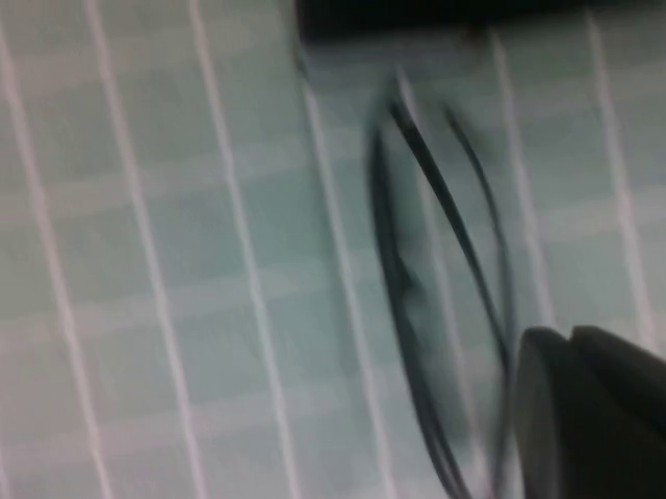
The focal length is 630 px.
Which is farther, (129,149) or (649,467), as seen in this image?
(129,149)

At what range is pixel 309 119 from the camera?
0.267 meters

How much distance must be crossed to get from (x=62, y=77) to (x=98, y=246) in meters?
0.070

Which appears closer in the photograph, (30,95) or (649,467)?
(649,467)

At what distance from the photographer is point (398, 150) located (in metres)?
0.269

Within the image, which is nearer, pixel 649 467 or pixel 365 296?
pixel 649 467

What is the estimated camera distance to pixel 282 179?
268 millimetres

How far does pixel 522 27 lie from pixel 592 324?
13.1cm

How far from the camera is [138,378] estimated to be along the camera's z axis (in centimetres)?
27.2

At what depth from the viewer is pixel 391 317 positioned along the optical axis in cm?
27.3

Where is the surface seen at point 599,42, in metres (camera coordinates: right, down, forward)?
(0.115, -0.094, 0.271)

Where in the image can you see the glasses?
(392, 259)

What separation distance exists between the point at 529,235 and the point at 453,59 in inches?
3.20

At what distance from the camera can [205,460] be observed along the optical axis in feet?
0.897

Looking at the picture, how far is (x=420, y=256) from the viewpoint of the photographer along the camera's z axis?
27.3 centimetres

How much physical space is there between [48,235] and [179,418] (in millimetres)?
95

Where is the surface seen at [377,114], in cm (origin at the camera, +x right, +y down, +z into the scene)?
(2.0, -6.3, 26.8)

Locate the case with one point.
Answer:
(436, 11)

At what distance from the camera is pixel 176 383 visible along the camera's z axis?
27.2 centimetres
